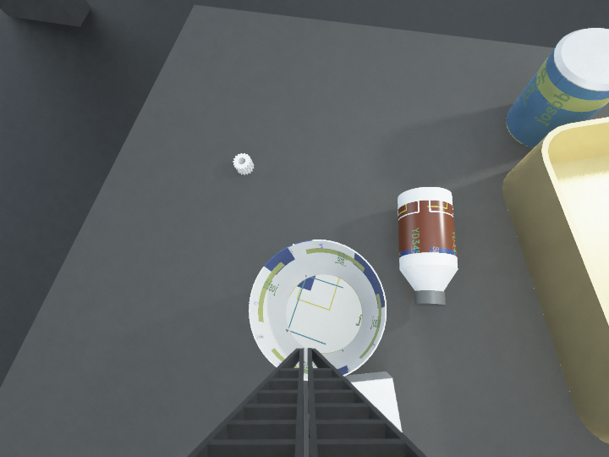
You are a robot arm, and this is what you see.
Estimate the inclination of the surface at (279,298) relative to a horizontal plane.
around 75°
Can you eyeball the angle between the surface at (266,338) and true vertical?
around 5°
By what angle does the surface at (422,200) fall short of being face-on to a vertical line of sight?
around 17°
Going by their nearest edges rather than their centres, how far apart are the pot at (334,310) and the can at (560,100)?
around 259 millimetres
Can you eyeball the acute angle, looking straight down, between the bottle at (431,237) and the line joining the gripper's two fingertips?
around 86°
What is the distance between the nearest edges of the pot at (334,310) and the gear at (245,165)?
around 155 millimetres
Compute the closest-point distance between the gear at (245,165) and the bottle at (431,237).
around 193 millimetres
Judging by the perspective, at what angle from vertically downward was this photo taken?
around 19°
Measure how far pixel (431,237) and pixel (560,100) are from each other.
around 189 millimetres
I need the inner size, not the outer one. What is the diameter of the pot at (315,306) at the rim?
around 116 millimetres
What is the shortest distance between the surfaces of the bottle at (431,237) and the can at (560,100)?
around 126 millimetres
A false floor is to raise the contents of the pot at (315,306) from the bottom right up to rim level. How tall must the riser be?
around 95 millimetres
